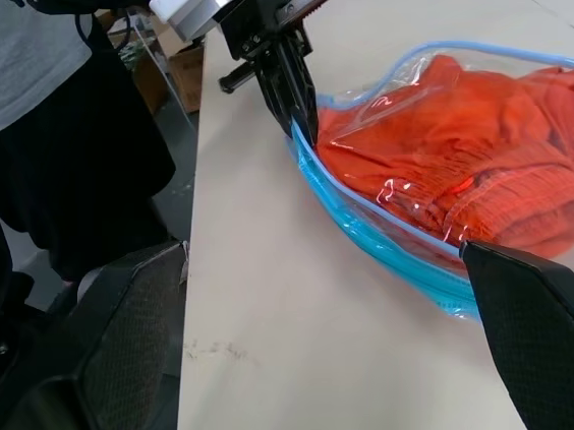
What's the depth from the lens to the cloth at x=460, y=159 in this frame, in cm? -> 22.1 cm.
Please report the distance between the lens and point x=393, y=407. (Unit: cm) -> 20.1 cm.
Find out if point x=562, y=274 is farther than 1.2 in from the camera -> Yes.
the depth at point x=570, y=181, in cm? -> 20.0 cm.
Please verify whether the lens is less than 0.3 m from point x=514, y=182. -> Yes.
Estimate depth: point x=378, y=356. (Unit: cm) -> 21.9 cm.
